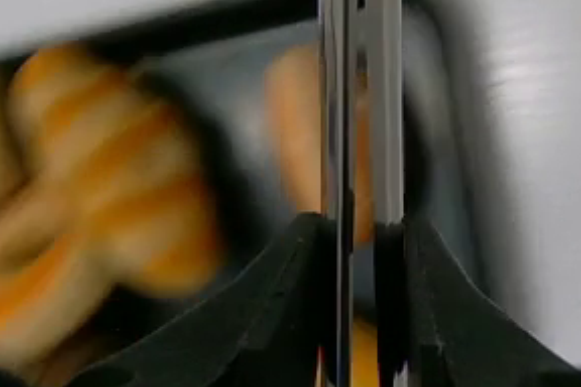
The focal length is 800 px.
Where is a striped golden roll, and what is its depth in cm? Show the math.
Location: (109, 142)
Opposite edges: (38, 51), (211, 277)
Span in the image = √((211 - 38)² + (277 - 51)²) = 285 px
Actual span ≈ 12.8 cm
Depth = focal length · actual span / span in the image = 800 · 12.8 / 285 = 35.9 cm
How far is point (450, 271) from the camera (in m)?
0.111
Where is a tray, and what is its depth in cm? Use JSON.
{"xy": [208, 51], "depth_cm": 37.2}
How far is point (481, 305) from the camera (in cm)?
9.8
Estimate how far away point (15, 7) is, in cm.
41.3
